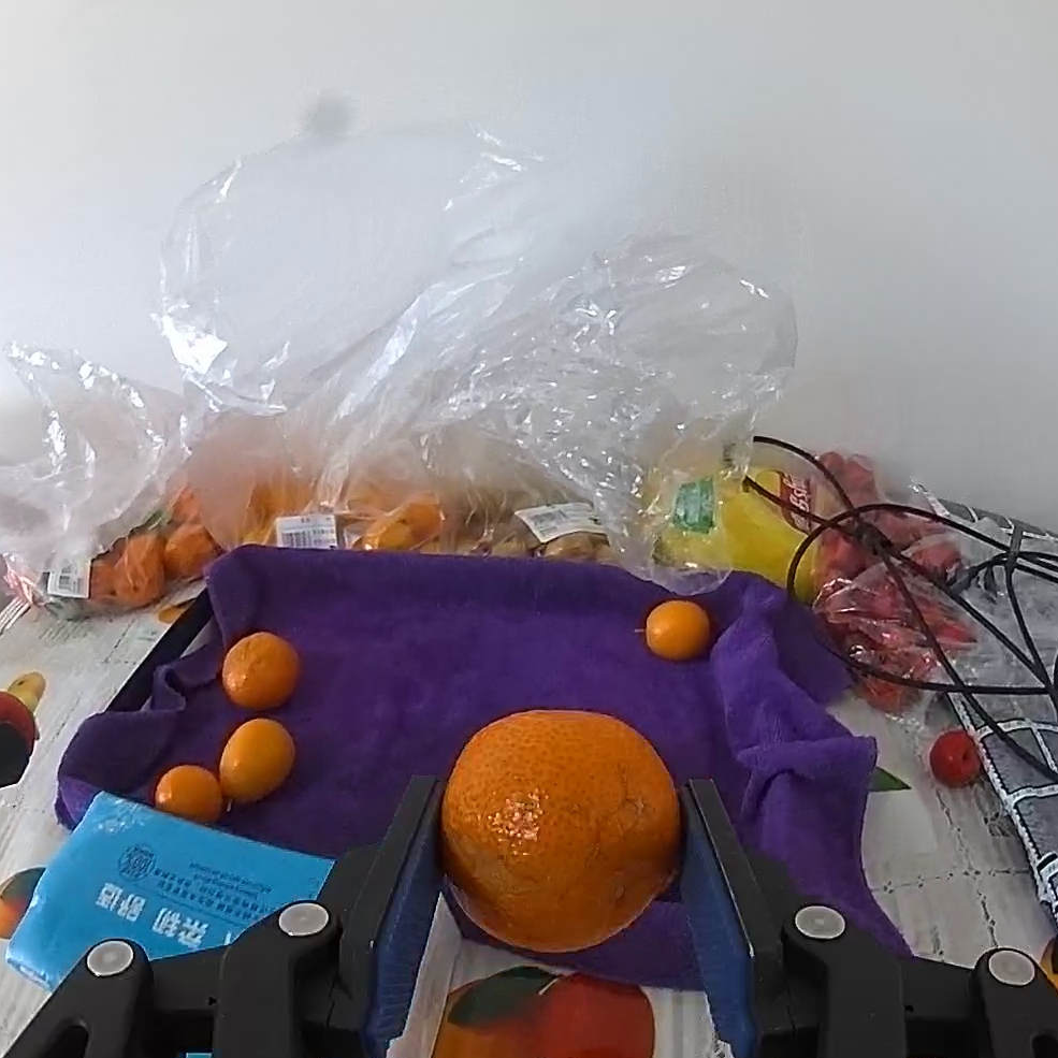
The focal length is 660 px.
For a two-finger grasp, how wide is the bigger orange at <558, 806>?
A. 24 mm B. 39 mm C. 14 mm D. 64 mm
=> B
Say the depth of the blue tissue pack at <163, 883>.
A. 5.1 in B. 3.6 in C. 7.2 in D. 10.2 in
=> C
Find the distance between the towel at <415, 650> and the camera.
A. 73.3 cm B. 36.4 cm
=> B
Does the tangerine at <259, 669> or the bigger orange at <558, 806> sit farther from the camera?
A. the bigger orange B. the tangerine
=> B
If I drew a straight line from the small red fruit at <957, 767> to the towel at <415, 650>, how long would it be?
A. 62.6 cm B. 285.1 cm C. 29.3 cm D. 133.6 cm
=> C
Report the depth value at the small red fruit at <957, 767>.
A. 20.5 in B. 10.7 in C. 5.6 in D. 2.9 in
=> B
